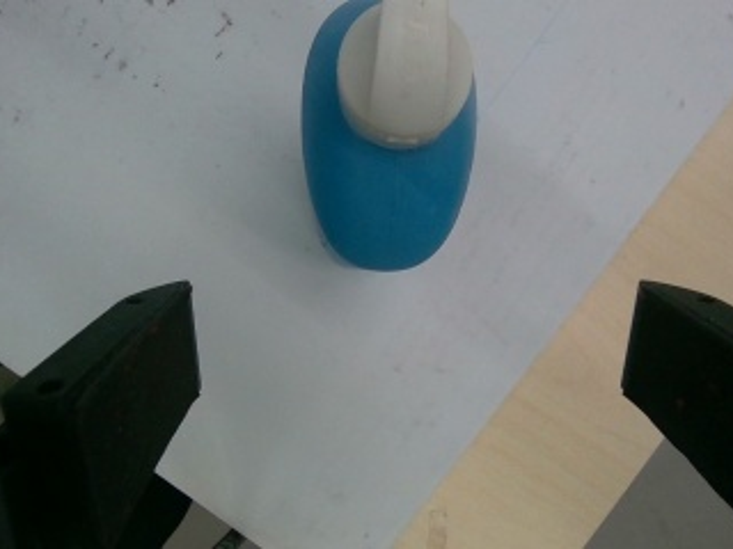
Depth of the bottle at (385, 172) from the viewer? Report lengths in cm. 13.8
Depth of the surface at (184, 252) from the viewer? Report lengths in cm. 30.0
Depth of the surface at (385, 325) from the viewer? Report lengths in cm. 31.1
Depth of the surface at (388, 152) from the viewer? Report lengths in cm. 13.4
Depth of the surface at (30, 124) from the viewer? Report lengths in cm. 29.2
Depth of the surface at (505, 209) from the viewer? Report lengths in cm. 31.4
